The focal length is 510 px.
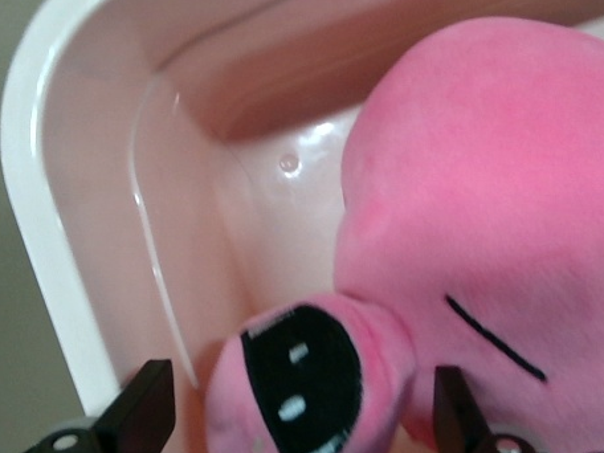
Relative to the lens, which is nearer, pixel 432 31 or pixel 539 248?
pixel 539 248

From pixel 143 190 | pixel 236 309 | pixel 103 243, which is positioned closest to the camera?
pixel 103 243

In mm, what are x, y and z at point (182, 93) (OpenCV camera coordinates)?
(-50, -56, 214)

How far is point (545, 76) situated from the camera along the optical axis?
15.7 cm

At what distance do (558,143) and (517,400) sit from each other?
0.255ft

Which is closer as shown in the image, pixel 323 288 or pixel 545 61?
pixel 545 61

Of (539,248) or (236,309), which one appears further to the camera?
(236,309)

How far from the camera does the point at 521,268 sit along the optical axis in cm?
14.5

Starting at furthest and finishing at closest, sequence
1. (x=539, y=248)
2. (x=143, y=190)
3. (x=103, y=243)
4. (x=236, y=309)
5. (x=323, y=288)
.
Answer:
(x=323, y=288), (x=236, y=309), (x=143, y=190), (x=103, y=243), (x=539, y=248)

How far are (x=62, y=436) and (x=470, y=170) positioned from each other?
4.94 inches

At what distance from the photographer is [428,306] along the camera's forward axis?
0.15 m

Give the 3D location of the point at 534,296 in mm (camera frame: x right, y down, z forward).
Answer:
(67, 20, 145)

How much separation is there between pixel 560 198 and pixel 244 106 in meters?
0.17

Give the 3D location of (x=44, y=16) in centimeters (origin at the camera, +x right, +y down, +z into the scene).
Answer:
(-7.1, -5.8, 14.3)

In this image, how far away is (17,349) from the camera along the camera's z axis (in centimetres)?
31.1

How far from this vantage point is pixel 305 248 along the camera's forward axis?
0.953ft

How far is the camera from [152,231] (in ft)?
0.64

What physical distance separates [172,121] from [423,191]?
11.7 centimetres

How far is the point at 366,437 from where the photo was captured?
5.57 inches

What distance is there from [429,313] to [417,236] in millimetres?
24

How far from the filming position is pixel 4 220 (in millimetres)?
308

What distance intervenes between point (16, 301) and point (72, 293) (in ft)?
0.62

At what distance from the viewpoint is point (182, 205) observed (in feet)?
0.75
